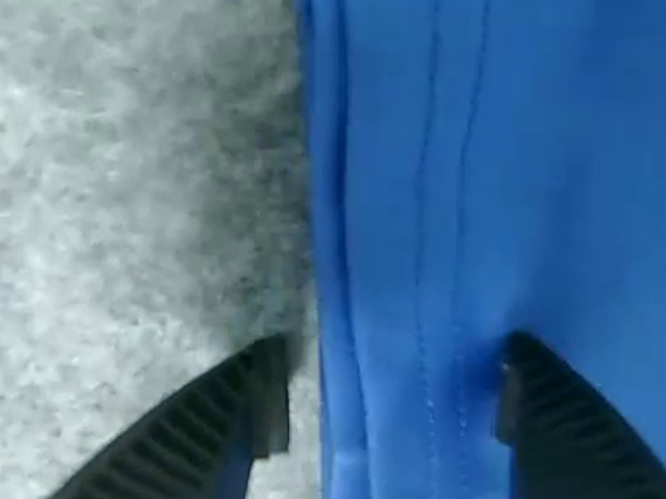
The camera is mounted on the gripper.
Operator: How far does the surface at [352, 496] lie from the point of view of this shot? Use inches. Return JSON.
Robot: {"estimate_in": 4.9}
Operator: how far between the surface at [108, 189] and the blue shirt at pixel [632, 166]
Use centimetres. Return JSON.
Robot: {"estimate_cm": 7.6}
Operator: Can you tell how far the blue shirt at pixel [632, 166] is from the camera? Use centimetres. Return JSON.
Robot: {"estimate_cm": 10.6}
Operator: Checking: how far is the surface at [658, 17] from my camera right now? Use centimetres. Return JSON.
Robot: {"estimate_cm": 9.7}
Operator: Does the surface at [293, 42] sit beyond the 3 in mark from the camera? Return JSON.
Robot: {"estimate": true}
